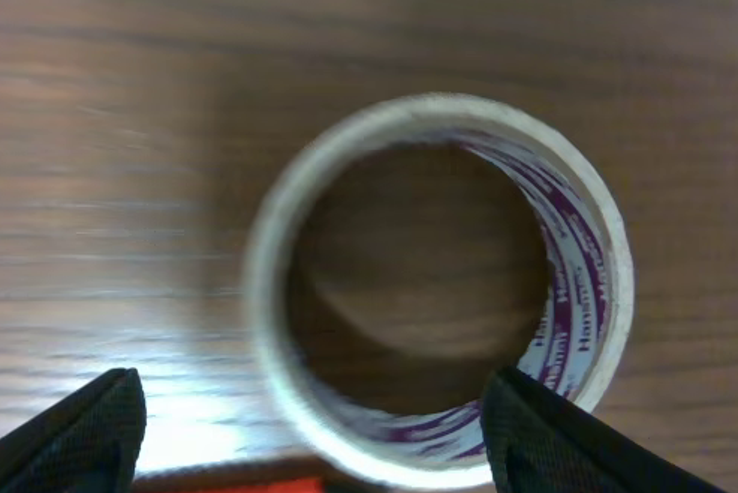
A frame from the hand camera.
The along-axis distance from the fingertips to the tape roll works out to 1.2 centimetres.
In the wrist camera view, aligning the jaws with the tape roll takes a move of 2.4 centimetres to the right and 2.7 centimetres down.
